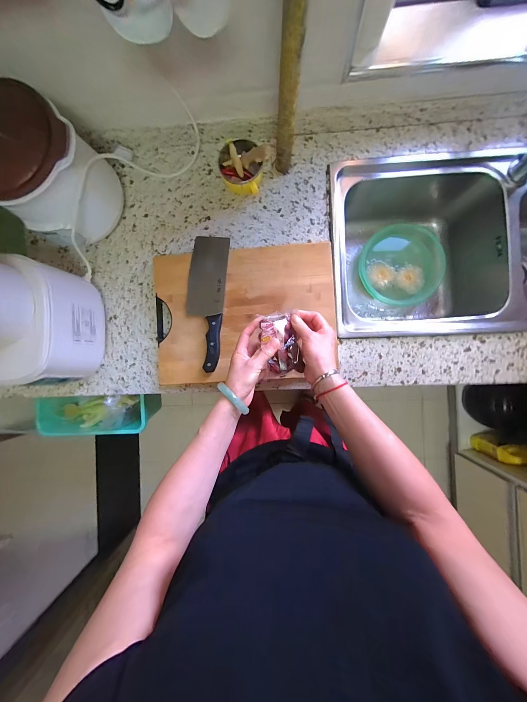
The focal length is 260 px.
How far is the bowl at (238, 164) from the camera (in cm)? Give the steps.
Edge pixels: (243, 139), (243, 196)
Real size: about 12.7 cm
Apparent size = 196 - 139 = 57 px
Depth = focal length * real size / apparent size = 260 * 12.7 / 57 = 57.9 cm
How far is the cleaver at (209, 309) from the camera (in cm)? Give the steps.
Edge pixels: (216, 236), (204, 371)
Real size: about 30.0 cm
Apparent size = sqrt((216 - 204)^2 + (371 - 236)^2) = 136 px
Depth = focal length * real size / apparent size = 260 * 30.0 / 136 = 57.4 cm
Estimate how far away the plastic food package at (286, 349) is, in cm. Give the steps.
Edge pixels: (268, 315), (285, 375)
Real size: about 11.0 cm
Apparent size = sqrt((285 - 268)^2 + (375 - 315)^2) = 62 px
Depth = focal length * real size / apparent size = 260 * 11.0 / 62 = 46.1 cm
